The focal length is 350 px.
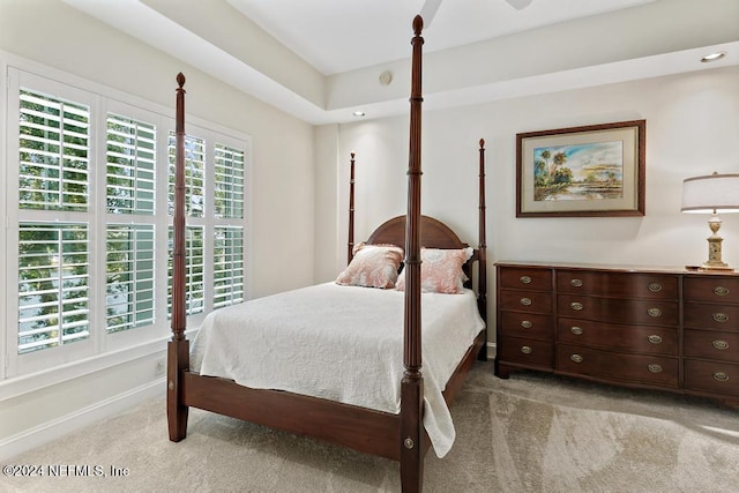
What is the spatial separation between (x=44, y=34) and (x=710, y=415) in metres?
4.70

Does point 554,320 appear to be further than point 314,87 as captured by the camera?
No

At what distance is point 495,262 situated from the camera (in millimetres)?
3238

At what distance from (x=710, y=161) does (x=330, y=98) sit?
3.37 m

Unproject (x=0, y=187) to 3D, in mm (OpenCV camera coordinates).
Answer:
(-1890, -302, 1806)

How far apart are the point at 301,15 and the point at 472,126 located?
1.86 meters

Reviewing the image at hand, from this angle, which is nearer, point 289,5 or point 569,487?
point 569,487

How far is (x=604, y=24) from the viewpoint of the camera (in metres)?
2.69

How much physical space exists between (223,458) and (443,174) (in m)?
3.04

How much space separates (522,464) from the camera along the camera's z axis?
5.98ft

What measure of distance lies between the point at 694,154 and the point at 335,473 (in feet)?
11.5

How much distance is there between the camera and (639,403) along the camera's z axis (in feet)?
8.26

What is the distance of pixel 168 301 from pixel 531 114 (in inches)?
139

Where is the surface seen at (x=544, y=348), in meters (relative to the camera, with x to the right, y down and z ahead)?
(1.40, 0.81, 2.82)

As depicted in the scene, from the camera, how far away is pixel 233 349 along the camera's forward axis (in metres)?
1.93

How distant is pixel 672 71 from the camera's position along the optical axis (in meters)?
2.81

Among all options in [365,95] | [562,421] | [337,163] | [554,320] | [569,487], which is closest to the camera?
[569,487]

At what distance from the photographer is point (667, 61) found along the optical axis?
8.71 ft

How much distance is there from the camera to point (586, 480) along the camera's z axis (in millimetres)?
1702

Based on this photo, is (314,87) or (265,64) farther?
(314,87)

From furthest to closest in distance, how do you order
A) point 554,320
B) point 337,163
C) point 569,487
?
1. point 337,163
2. point 554,320
3. point 569,487

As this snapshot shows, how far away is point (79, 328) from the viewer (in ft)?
6.97

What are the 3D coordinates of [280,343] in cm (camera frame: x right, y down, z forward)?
(-46, 50, 182)
